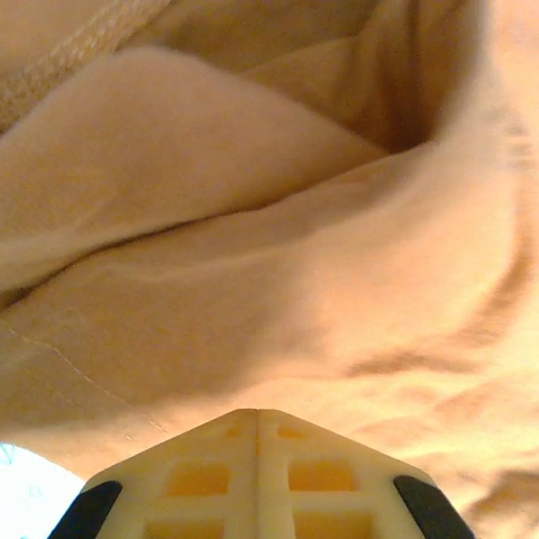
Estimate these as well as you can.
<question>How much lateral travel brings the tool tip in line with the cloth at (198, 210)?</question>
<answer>Left by 0.5 in</answer>
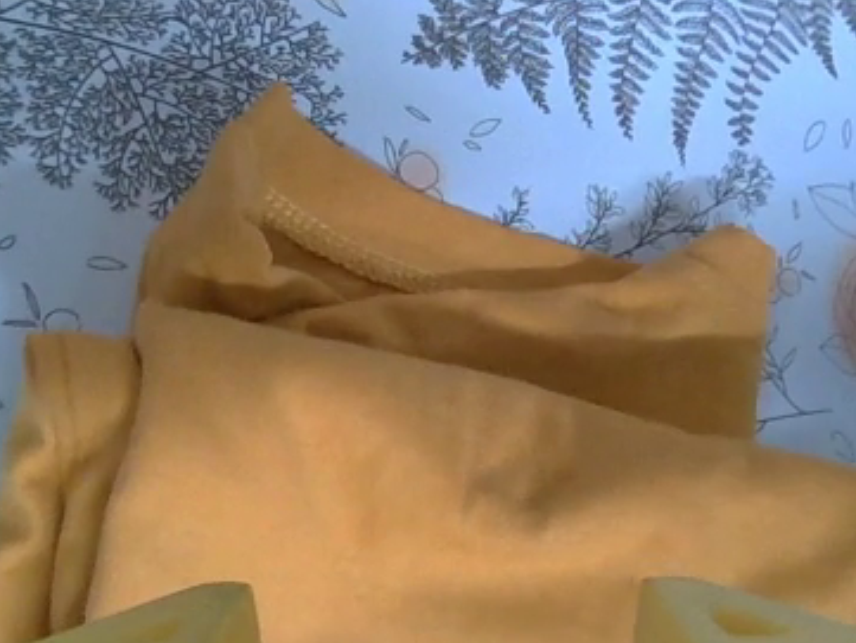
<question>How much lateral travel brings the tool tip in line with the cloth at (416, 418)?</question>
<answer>Left by 0.2 in</answer>
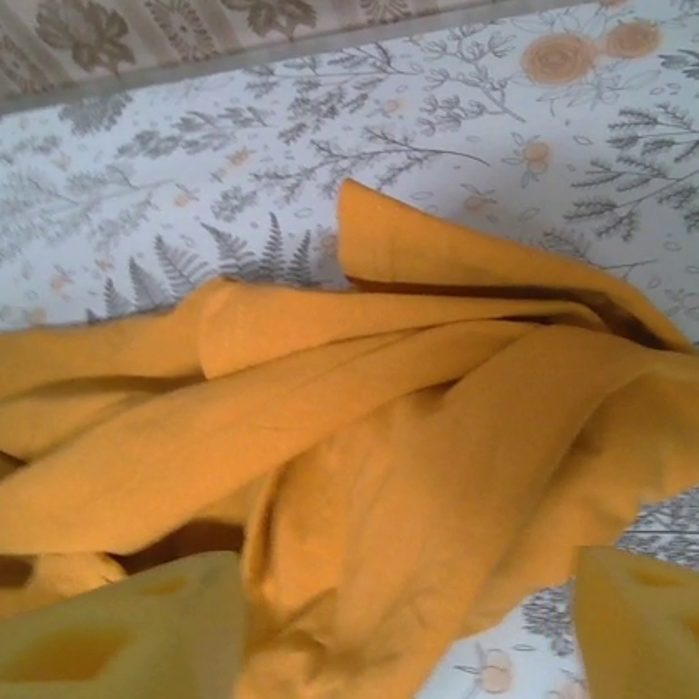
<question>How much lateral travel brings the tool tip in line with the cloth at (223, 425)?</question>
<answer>Left by 2.7 in</answer>
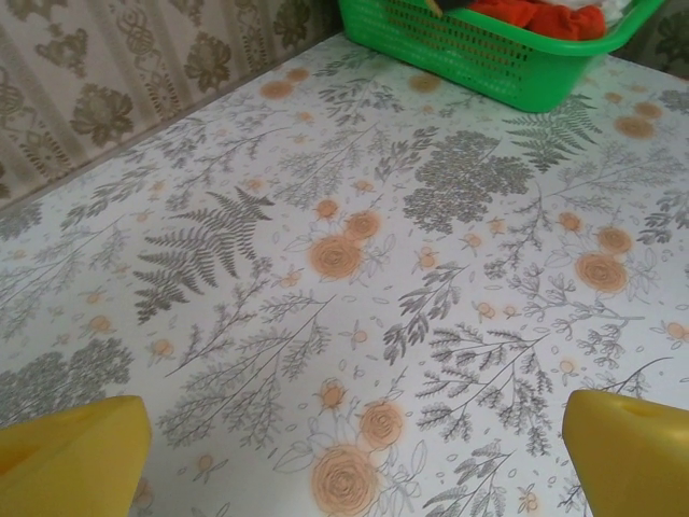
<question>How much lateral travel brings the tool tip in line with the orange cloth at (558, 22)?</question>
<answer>Right by 7.5 in</answer>
